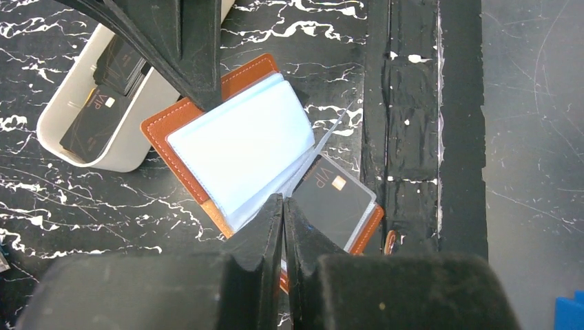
What's the real length of the card near (90, 132), longest dimension? Reply in plain English.
The maximum extent of the card near (90, 132) is roughly 8.8 centimeters.

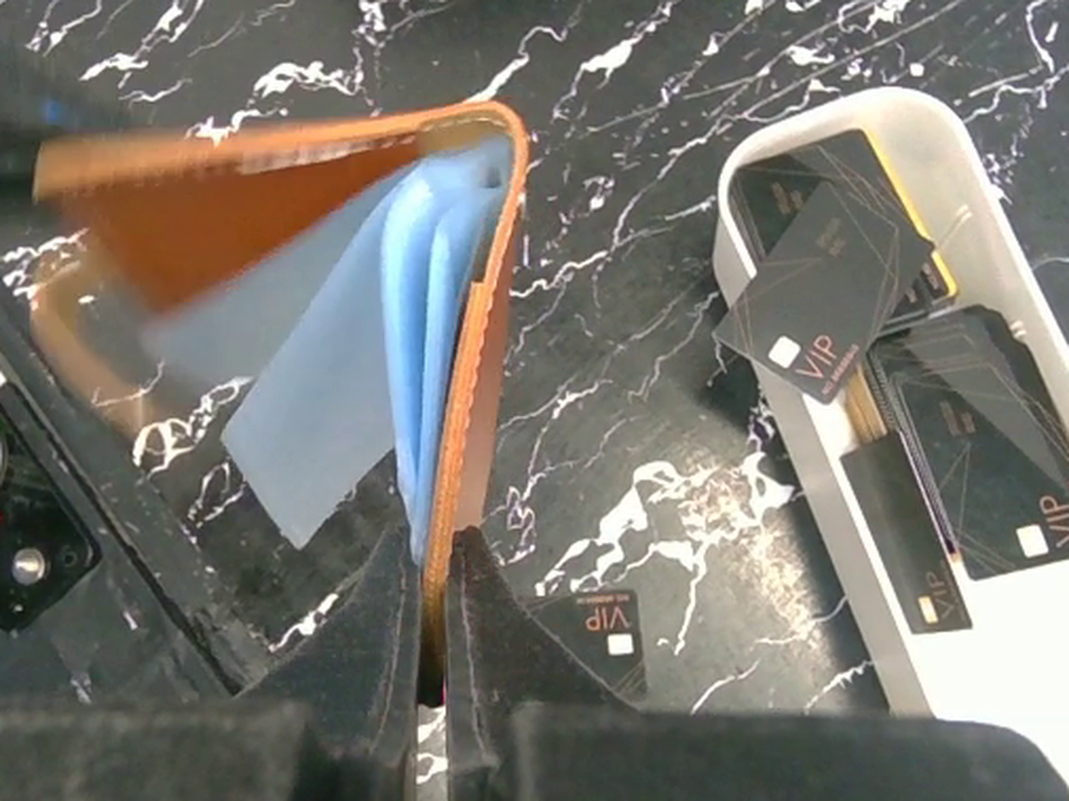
What's the real length of the thin credit card near (958, 387), longest dimension? Reply in plain English.
The maximum extent of the thin credit card near (958, 387) is roughly 10.6 centimeters.

